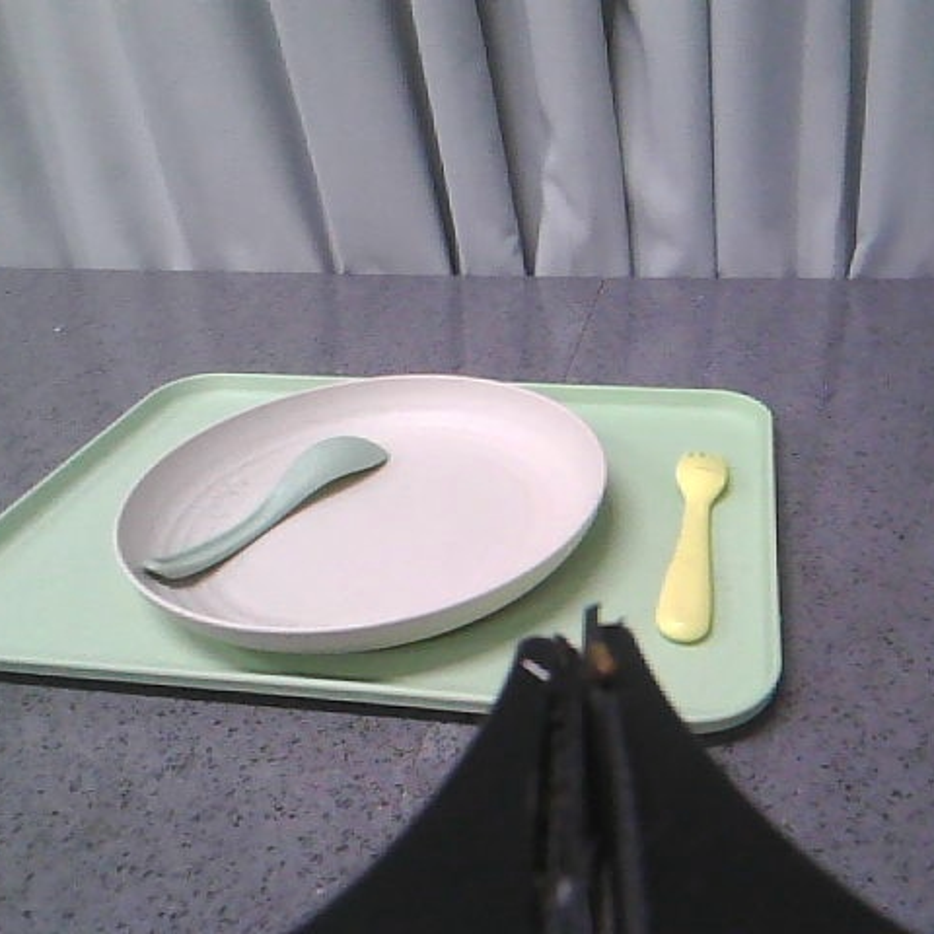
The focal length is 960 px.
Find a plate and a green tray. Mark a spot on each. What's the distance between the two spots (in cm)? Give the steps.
Plate: at (485, 495), depth ≈ 49.0 cm
Green tray: at (41, 602), depth ≈ 43.4 cm
Gap in the image plane ≈ 19.9 cm
Depth gap = 49.0 − 43.4 = 5.6 cm
Total distance = √(gap in the image plane² + depth gap²) = √(19.9² + 5.6²) = 20.7 cm
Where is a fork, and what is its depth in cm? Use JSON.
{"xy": [685, 608], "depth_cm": 39.5}
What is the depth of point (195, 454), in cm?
49.4
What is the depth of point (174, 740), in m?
0.36
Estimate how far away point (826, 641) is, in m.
0.39
